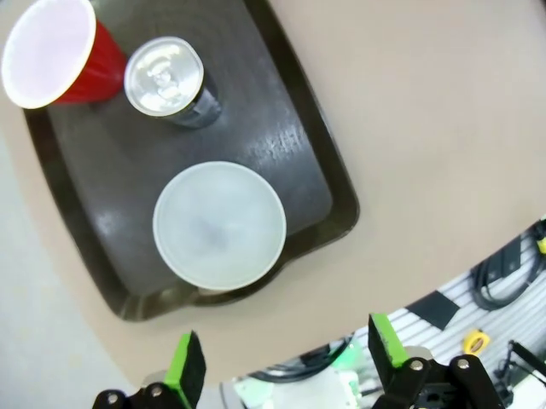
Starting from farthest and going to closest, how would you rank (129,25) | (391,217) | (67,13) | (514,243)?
(514,243) → (391,217) → (129,25) → (67,13)

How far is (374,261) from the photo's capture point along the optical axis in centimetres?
34.8

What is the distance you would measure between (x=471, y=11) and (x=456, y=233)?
1.058ft

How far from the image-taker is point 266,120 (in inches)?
11.62

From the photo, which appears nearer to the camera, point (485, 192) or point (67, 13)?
point (67, 13)

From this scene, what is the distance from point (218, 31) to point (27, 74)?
0.609ft

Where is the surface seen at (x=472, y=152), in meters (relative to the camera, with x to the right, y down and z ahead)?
(0.275, -0.078, 0.346)

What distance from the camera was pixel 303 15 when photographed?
0.933ft

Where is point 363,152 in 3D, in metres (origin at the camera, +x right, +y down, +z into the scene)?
(0.105, -0.063, 0.322)

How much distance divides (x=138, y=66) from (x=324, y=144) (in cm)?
18.1

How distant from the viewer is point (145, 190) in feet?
0.975

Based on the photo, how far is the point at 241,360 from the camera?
0.343 m

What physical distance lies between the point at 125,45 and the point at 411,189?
0.358 meters

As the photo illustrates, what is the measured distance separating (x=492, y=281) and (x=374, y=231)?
0.392 m

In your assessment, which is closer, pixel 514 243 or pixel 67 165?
pixel 67 165

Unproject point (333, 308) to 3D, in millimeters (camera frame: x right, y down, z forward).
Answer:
(79, 115, 349)

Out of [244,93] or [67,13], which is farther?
[244,93]

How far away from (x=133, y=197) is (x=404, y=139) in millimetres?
305

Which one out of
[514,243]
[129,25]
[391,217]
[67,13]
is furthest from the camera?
[514,243]

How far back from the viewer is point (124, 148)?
0.287 meters

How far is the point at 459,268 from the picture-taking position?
1.156ft

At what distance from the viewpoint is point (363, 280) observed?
350 mm

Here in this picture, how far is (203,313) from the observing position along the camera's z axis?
0.327m
